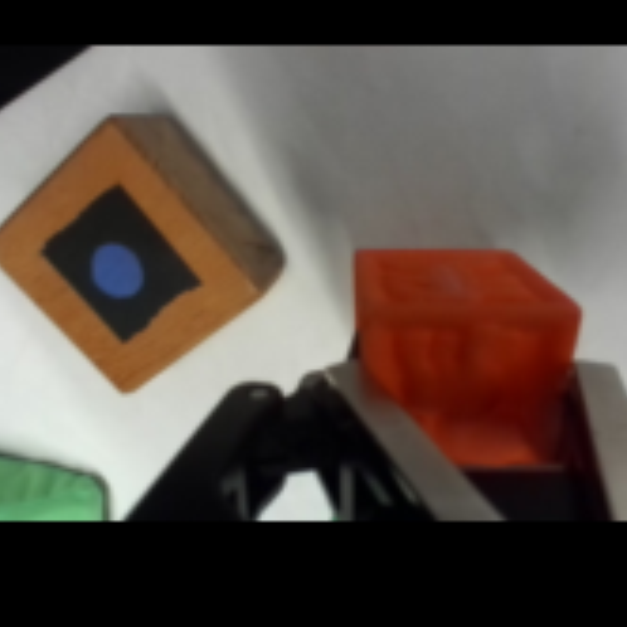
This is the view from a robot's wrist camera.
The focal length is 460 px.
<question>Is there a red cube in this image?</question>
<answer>Yes</answer>
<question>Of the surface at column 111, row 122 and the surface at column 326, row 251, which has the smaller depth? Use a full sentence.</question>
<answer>When the surface at column 111, row 122 and the surface at column 326, row 251 are compared by distance to the camera, the closer is the surface at column 111, row 122.</answer>
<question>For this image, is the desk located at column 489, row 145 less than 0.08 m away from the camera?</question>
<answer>No</answer>
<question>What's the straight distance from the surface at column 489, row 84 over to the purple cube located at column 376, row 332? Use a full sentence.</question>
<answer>No purple cube in view, so I can't say.</answer>
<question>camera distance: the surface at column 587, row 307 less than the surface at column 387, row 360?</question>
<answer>No</answer>
